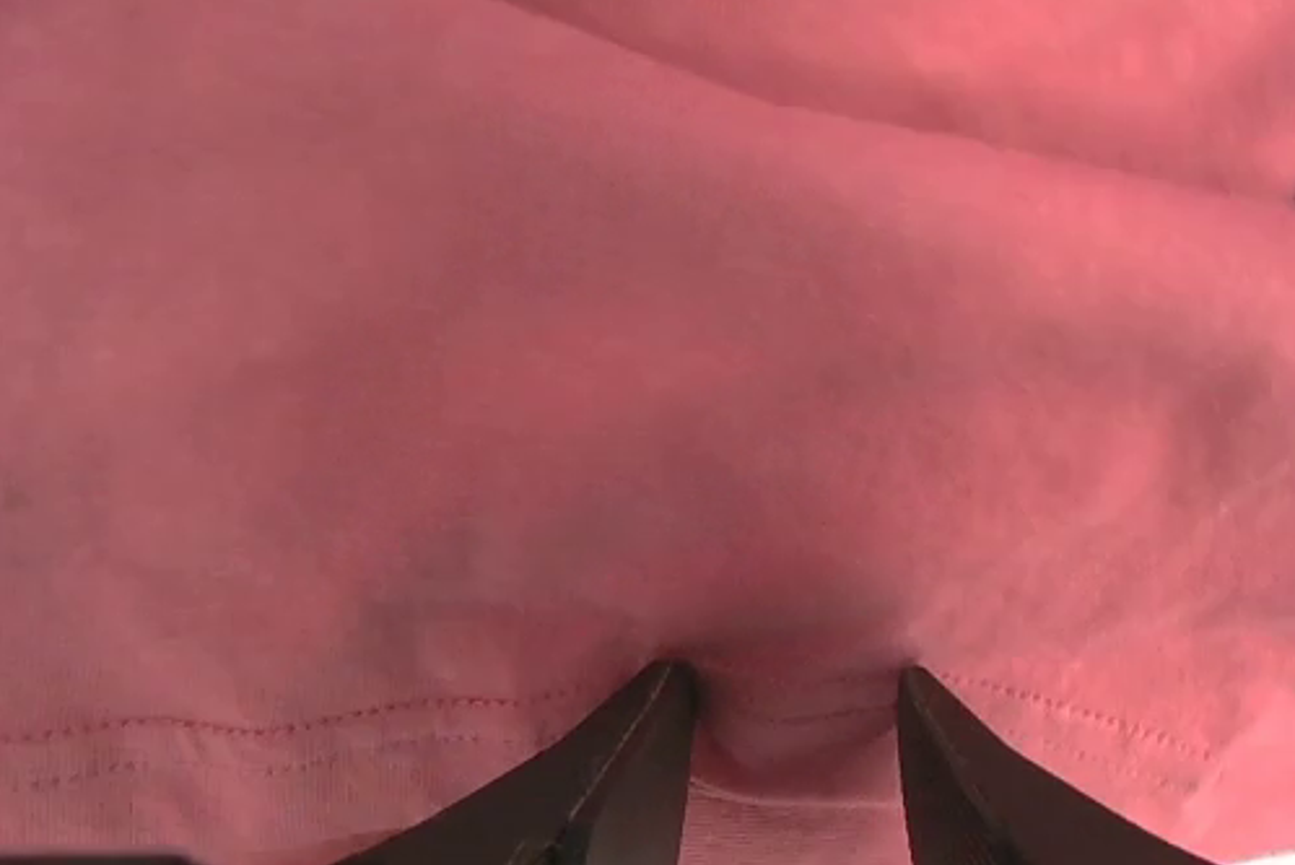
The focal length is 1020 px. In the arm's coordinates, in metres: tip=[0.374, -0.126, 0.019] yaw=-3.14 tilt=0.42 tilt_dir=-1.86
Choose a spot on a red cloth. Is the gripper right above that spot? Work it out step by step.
Red cloth: at (1117, 325)
Going straight down, the gripper lands at: (785, 685)
Gap right in the image ≈ 0.041 m
Gap up in the image ≈ 0.053 m
Image right, in the arm's axes = (cos(yaw), sin(yaw)) = (cos(-3.14), sin(-3.14)) = (-1.000, -0.002)
Image up, in the arm's axes = (-sin(yaw), cos(yaw)) = (0.002, -1.000)
Move = gap right · image right + gap up · image up = 0.041 · (-1.000, -0.002) + 0.053 · (0.002, -1.000) = (-0.041, -0.053) m
New position = tip + move = (0.374, -0.126) + (-0.041, -0.053) = (0.333, -0.179) m
Length of the move = √((-0.041)² + (-0.053)²) = 0.067 m
Lined up (within 0.02 m)? 0.067 ≥ 0.02, so no
